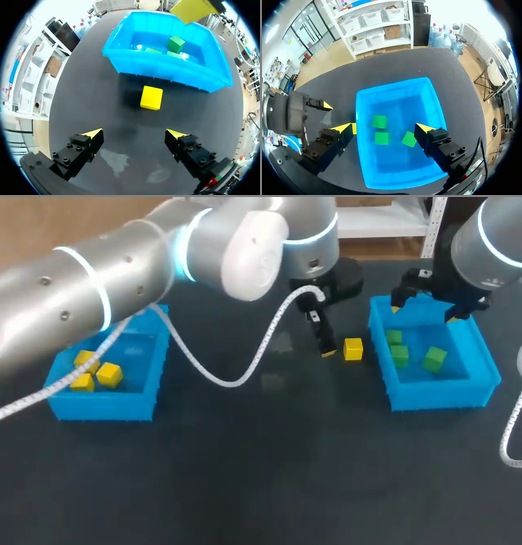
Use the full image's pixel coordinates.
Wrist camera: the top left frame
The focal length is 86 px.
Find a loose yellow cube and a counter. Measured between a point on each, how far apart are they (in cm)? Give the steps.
Loose yellow cube: pixel (151, 97), depth ≈ 12.6 cm
Counter: pixel (101, 105), depth ≈ 16.3 cm
Difference across the image ≈ 9.2 cm
Depth difference = 16.3 - 12.6 = 3.7 cm
Straight-line distance = sqrt(difference across the image^2 + depth difference^2) = sqrt(9.2^2 + 3.7^2) = 9.9 cm
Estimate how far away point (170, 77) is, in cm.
14.2
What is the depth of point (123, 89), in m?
0.17
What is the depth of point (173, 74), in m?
0.13
